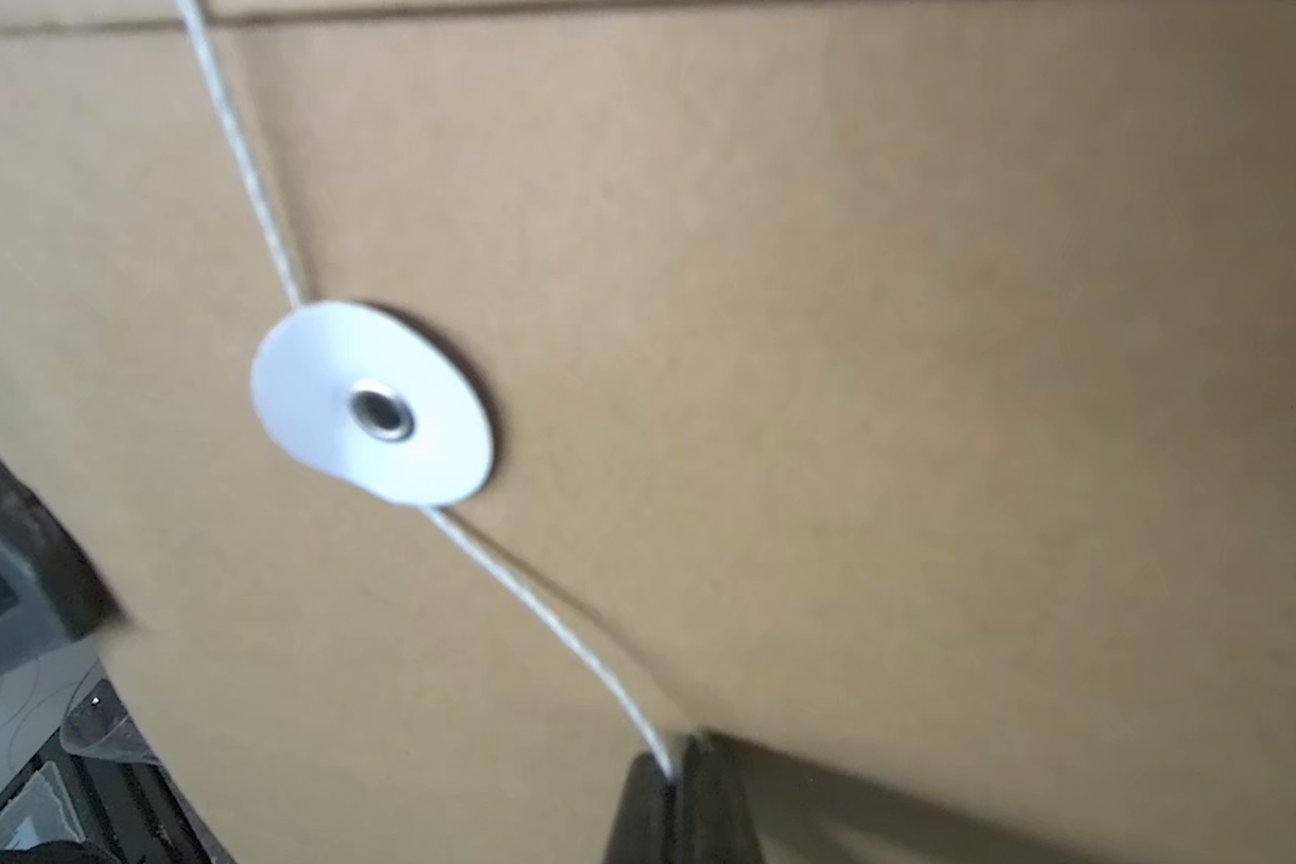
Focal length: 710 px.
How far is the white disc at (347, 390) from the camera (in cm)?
8.0
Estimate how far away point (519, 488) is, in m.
0.080
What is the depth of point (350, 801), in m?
0.140
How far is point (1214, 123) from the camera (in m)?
0.043
